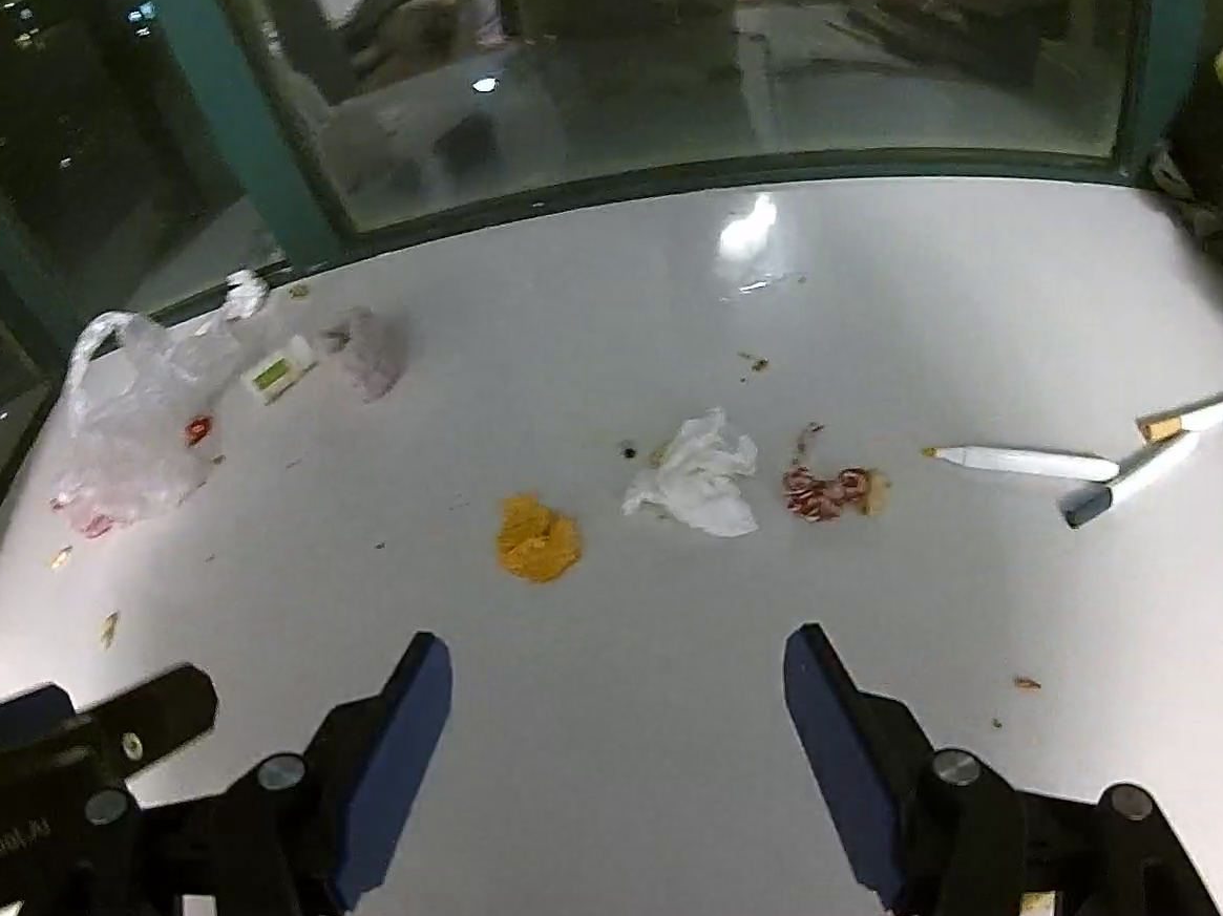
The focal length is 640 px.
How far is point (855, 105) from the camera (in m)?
0.448
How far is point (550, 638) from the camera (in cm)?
30.2
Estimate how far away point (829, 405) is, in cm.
34.8
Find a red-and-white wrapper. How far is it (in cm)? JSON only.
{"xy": [833, 492], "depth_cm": 31.5}
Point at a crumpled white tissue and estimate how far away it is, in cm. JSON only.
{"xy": [701, 476], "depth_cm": 32.4}
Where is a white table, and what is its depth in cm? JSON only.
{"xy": [833, 319], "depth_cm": 38.8}
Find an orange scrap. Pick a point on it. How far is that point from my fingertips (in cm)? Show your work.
Where the fingertips would meet: at (620, 665), depth ≈ 12.9 cm
Orange scrap: at (539, 536), depth ≈ 33.6 cm
Ahead = object depth − fingertip depth = 33.6 − 12.9 = 20.7 cm
Right of the fingertips ≈ -4.1 cm
Down from the fingertips ≈ -1.1 cm
Distance = √(ahead² + right² + down²) = √(20.7² + (-4.1)² + (-1.1)²) = 21.1 cm
